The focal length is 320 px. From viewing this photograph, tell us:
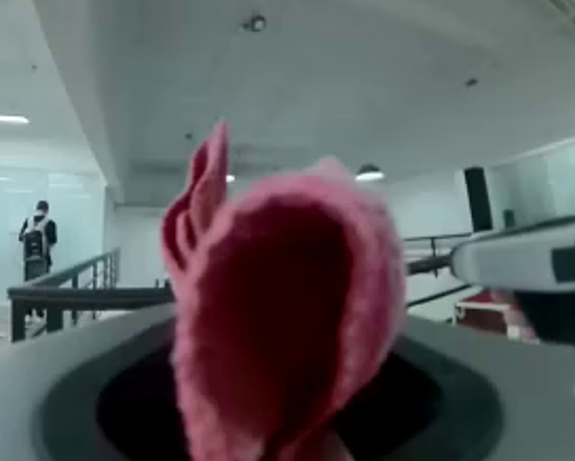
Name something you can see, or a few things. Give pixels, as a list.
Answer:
- cloth [284,326]

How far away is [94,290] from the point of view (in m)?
1.112

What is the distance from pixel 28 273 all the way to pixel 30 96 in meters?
2.977

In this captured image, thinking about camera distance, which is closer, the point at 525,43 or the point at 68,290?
the point at 68,290

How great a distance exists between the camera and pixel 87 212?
15.909 feet

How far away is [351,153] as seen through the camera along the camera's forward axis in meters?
7.847

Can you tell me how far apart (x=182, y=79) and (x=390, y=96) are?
3.554m

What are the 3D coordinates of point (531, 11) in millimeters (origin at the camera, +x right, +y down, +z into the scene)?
(3163, -2448, 2821)

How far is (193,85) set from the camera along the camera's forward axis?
430.8 centimetres

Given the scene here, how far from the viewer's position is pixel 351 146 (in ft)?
25.519

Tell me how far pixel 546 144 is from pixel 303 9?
5.808 metres

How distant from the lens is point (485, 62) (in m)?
4.012

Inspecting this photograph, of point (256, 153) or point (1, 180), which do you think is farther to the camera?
point (256, 153)

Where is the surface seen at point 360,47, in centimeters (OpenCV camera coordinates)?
(101.0, -231.7, 361.9)

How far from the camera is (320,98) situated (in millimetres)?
5130

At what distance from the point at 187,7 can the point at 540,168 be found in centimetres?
692.2

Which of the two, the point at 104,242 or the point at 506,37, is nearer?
the point at 506,37

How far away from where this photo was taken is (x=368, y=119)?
6199mm
